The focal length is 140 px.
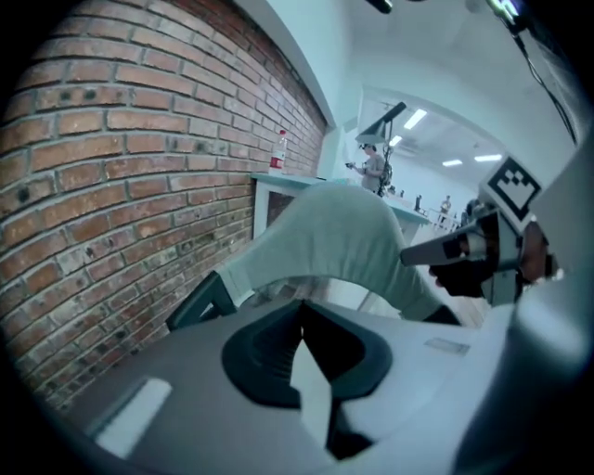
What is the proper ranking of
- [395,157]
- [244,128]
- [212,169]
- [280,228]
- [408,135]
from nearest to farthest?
[280,228] → [212,169] → [244,128] → [408,135] → [395,157]

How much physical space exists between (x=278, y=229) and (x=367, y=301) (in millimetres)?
711

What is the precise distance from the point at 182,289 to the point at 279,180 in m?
0.61

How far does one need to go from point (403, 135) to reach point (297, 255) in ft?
21.08

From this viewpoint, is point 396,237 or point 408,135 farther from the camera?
point 408,135

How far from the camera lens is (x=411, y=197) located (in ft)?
17.14

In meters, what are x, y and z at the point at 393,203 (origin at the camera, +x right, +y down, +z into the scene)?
(0.441, -0.136, 0.571)

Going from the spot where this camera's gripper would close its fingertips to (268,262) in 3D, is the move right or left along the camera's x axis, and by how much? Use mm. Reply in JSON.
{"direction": "left", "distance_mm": 75}

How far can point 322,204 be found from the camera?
1.099 ft

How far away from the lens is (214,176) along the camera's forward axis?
456 mm

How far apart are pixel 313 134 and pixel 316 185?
1.18 meters

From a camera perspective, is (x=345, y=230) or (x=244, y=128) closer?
(x=345, y=230)

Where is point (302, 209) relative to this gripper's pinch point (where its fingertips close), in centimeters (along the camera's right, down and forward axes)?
(0.1, -10.9, 21.4)

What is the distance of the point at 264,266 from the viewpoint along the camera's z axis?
302 mm

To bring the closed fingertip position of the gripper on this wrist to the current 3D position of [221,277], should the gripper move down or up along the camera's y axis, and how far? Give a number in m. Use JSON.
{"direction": "down", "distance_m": 0.023}

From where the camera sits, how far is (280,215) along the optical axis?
12.48 inches

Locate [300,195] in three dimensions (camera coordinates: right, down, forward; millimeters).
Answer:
(5, -90, 327)

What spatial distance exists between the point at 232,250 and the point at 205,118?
0.58 m

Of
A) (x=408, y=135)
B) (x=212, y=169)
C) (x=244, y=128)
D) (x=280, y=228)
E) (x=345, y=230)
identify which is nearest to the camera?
(x=280, y=228)

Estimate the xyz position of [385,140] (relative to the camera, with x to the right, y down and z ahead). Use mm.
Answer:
(419, -443, 533)

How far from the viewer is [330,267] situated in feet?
1.25

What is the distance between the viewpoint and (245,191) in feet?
2.11

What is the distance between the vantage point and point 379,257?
0.34 metres

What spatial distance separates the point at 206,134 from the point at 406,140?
270.31 inches

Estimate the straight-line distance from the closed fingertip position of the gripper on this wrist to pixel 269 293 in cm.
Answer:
89.7

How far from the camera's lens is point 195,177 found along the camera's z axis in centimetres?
38.5

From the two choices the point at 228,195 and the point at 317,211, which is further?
the point at 228,195
